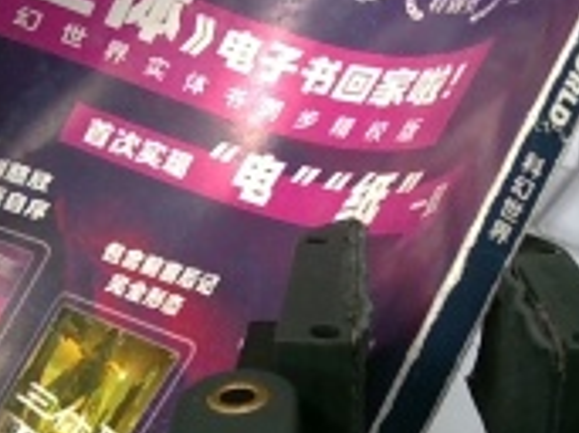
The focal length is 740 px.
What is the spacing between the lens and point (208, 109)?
165 millimetres

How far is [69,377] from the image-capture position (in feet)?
0.525

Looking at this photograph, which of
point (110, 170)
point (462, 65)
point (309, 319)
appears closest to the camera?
point (309, 319)

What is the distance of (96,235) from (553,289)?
0.361 ft

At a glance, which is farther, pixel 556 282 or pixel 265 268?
pixel 265 268

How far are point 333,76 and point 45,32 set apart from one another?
0.065 metres

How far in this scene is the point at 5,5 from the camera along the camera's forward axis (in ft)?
0.556

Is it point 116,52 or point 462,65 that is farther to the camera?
point 116,52

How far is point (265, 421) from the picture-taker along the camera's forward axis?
0.222ft

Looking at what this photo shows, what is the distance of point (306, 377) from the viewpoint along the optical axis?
0.243 feet

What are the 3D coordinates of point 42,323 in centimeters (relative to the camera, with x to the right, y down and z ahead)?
(-5.4, 2.4, 16.6)

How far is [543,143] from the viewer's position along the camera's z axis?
0.271 feet

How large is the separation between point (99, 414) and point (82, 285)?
0.093 ft

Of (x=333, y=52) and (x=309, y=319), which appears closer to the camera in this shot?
(x=309, y=319)

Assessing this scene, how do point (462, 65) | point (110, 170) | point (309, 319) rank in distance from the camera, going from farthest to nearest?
1. point (110, 170)
2. point (462, 65)
3. point (309, 319)

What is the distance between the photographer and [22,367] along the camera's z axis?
0.165m

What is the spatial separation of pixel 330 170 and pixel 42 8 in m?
0.074

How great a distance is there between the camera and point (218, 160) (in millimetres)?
163

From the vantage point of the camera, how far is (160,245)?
0.528 feet

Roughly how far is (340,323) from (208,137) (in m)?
0.094

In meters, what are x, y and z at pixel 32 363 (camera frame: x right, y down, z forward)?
(-0.056, 0.032, 0.165)

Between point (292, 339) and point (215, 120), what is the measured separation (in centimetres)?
9.7

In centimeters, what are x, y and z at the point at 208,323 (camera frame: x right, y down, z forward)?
(-1.6, 2.2, 15.2)
